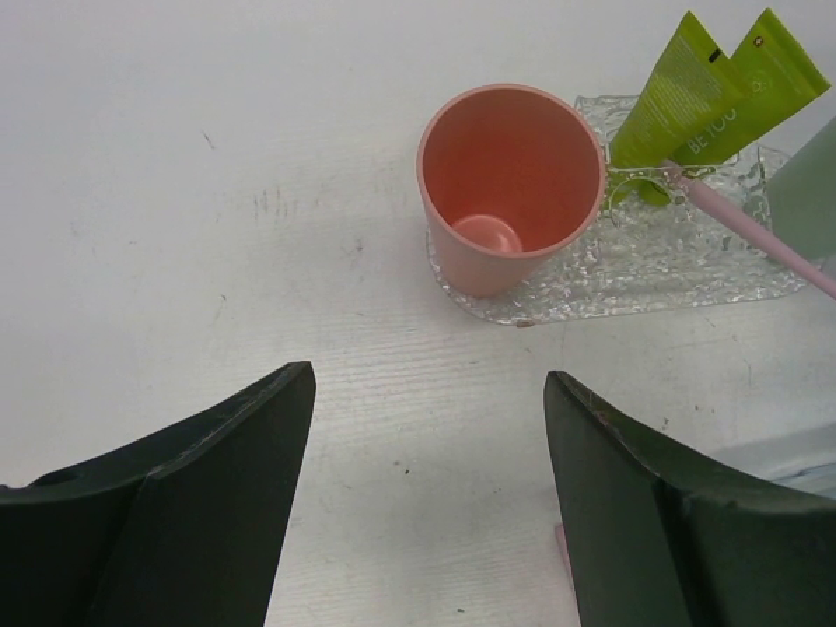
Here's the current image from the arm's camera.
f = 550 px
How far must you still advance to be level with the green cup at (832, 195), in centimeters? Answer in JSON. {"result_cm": 16.2}
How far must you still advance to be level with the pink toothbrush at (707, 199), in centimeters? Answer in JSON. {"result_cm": 17.5}
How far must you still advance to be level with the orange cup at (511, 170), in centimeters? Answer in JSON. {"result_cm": 19.1}
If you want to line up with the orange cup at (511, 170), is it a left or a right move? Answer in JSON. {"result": "right"}
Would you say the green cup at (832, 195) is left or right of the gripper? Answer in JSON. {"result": "right"}
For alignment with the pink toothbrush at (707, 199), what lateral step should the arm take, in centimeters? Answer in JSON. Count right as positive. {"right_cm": 15.5}
